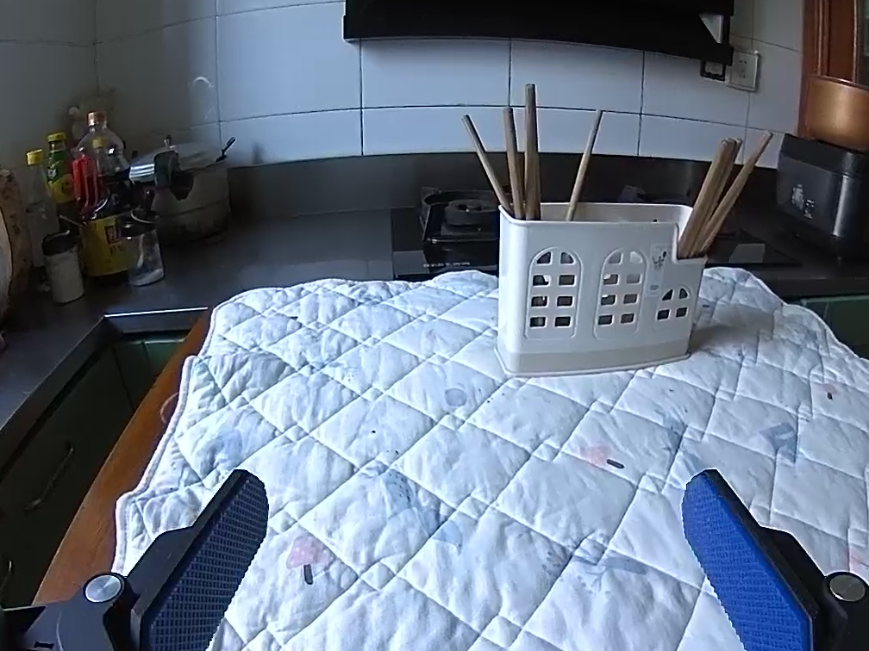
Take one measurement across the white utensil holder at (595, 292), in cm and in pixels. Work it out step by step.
Actual size ≈ 15.8 cm
Edge pixels: (600, 370), (602, 204)
Size in pixels = √((602 − 600)² + (370 − 204)²) = 166 px
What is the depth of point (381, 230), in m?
1.006
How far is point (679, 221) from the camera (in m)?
0.503
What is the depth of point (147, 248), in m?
0.753
